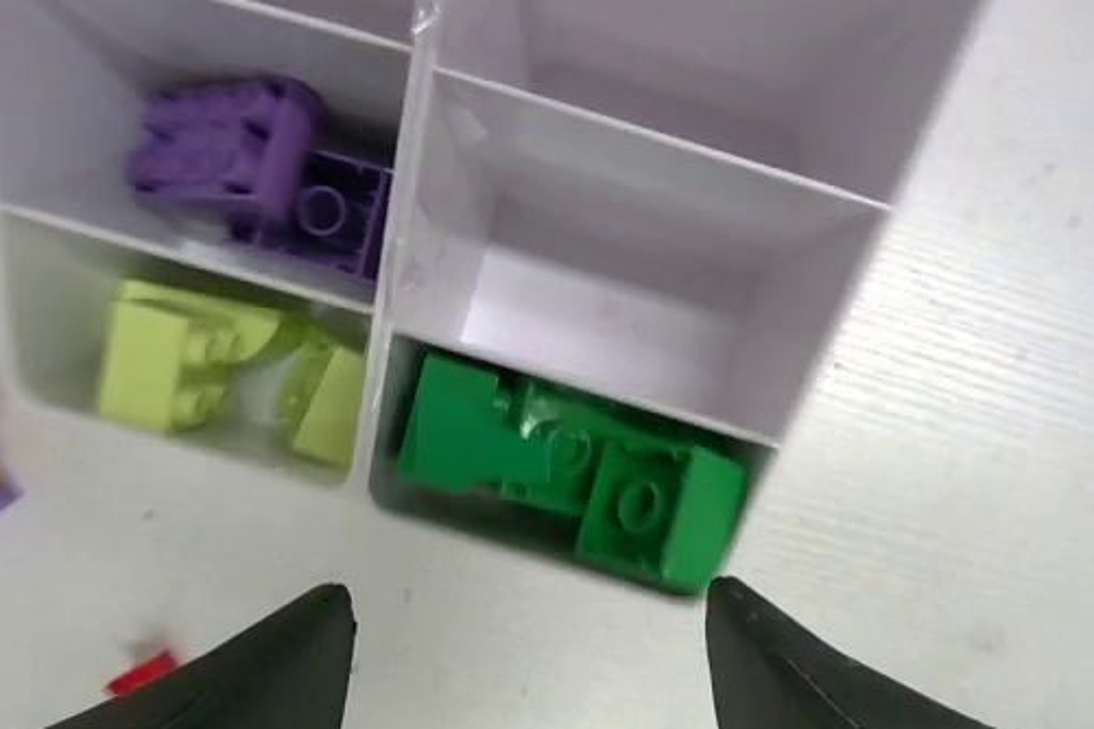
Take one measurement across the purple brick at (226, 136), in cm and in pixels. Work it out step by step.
True span ≈ 3.2 cm
Edges: (209, 207), (240, 82)
Span in the image = √((240 - 209)² + (207 - 82)²) = 129 px
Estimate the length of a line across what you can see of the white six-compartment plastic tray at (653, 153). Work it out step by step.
True span ≈ 19.7 cm
Edges: (3, 245), (872, 245)
Span in the image = 872 - 3 = 869 px
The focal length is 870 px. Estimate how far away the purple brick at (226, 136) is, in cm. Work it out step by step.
Depth = focal length · true span / span in the image = 870 · 3.2 / 129 = 21.6 cm
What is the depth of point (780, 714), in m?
0.099
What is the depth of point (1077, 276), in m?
0.274
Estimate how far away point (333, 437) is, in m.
0.243
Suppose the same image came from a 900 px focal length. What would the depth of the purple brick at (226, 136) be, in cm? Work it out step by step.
Depth = focal length · true span / span in the image = 900 · 3.2 / 129 = 22.3 cm
